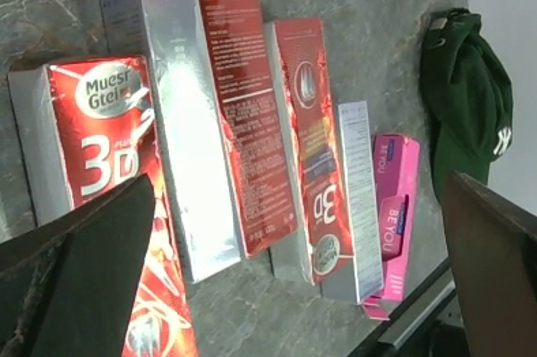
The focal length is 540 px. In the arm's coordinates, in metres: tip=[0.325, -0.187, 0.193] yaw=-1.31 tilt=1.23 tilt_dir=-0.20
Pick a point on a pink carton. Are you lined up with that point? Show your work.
Pink carton: at (395, 151)
Where the gripper would land if it went straight down: (9, 189)
Offset right in the picture ≈ 0.355 m
Offset up in the picture ≈ 0.036 m
Picture right, in the arm's axes = (cos(yaw), sin(yaw)) = (cos(-1.31), sin(-1.31)) = (0.258, -0.966)
Picture up, in the arm's axes = (-sin(yaw), cos(yaw)) = (0.966, 0.258)
Move = offset right × picture right + offset up × picture up = 0.355 × (0.258, -0.966) + 0.036 × (0.966, 0.258) = (0.126, -0.334) m
New position = tip + move = (0.325, -0.187) + (0.126, -0.334) = (0.451, -0.521) m
Length of the move = √(0.126² + (-0.334)²) = 0.357 m
Lined up (within 0.02 m)? 0.357 ≥ 0.02, so no
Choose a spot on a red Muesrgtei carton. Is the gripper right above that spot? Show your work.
Red Muesrgtei carton: at (311, 254)
Where the gripper would land if it went straight down: (9, 189)
Offset right in the picture ≈ 0.201 m
Offset up in the picture ≈ -0.047 m
Picture right, in the arm's axes = (cos(yaw), sin(yaw)) = (cos(-1.31), sin(-1.31)) = (0.258, -0.966)
Picture up, in the arm's axes = (-sin(yaw), cos(yaw)) = (0.966, 0.258)
Move = offset right × picture right + offset up × picture up = 0.201 × (0.258, -0.966) + (-0.047) × (0.966, 0.258) = (0.006, -0.206) m
New position = tip + move = (0.325, -0.187) + (0.006, -0.206) = (0.331, -0.393) m
Length of the move = √(0.006² + (-0.206)²) = 0.206 m
Lined up (within 0.02 m)? 0.206 ≥ 0.02, so no
